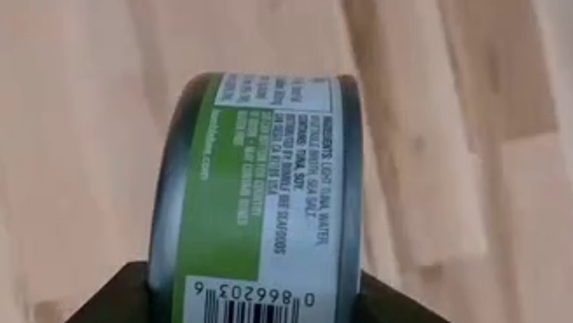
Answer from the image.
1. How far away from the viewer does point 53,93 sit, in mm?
Approximately 261 millimetres.
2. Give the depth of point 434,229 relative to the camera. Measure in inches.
Looks like 11.2 inches.
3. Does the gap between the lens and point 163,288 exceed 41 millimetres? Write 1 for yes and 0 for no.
1
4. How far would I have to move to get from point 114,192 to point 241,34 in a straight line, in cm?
roughly 9.7 centimetres
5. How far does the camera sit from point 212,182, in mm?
Close to 90 millimetres.
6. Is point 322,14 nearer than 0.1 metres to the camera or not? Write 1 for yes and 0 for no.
0
